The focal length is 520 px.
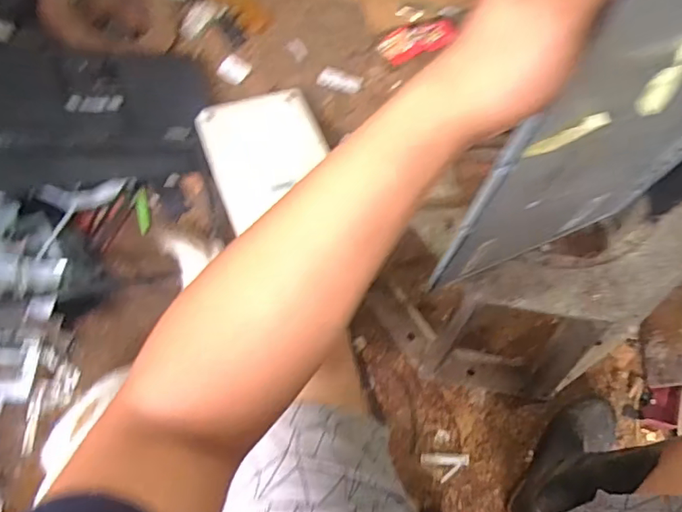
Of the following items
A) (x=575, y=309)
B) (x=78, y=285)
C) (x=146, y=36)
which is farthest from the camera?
(x=146, y=36)

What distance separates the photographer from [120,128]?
100.4cm

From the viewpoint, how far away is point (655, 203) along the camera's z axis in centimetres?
52.7

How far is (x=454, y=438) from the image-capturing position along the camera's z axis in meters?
0.87

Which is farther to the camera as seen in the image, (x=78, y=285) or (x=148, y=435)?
(x=78, y=285)

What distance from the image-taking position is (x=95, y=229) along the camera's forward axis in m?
0.97

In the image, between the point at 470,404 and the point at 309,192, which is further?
the point at 470,404

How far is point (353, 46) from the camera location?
1108 mm

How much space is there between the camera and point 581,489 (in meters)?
0.62

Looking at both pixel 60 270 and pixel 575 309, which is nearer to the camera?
pixel 575 309

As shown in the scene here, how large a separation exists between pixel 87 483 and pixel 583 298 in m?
0.53

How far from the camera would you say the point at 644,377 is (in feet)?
2.88

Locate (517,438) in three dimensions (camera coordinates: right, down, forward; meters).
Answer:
(0.301, 0.308, 0.865)

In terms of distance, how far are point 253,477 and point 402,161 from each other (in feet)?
0.98

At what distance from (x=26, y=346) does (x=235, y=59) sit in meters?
0.70

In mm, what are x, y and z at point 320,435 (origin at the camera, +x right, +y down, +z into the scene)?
(-16, 147, 427)

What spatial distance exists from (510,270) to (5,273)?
759 mm

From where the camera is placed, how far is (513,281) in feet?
1.96

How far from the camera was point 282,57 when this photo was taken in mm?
1145

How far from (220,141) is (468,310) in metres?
0.58

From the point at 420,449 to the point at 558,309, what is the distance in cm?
40.7

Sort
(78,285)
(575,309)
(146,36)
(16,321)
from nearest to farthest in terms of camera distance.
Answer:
(575,309)
(16,321)
(78,285)
(146,36)

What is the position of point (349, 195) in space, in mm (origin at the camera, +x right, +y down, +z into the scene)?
(5, -28, 241)
